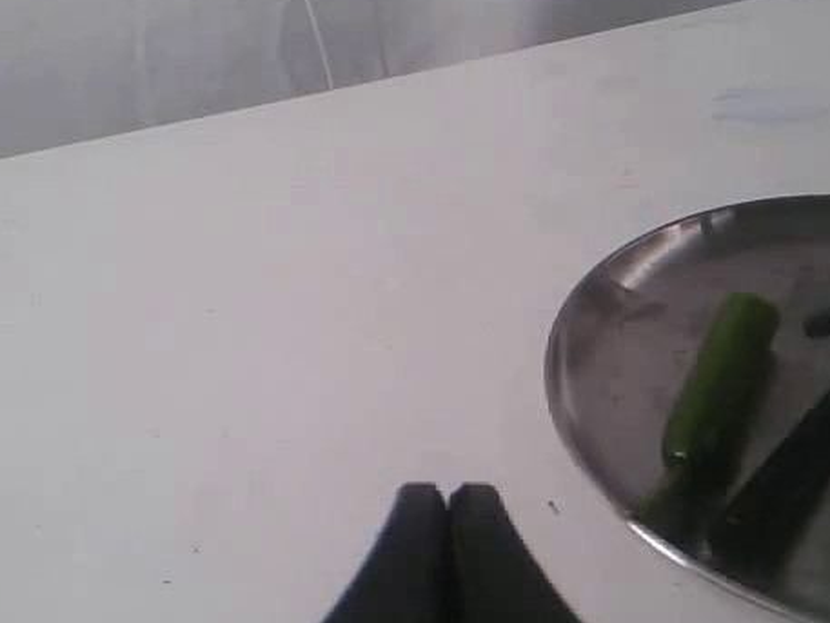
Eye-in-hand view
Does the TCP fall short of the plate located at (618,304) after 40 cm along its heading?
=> no
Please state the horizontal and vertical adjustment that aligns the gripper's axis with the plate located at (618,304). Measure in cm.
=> right 8.1 cm; down 6.5 cm
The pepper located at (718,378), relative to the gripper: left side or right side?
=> right
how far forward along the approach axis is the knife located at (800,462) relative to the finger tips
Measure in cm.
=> 17.4 cm
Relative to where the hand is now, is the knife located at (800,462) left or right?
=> right
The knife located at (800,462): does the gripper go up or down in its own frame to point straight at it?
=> down
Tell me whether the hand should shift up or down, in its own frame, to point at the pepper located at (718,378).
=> down
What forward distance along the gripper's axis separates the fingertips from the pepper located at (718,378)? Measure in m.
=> 0.205 m
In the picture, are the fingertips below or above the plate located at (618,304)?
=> below
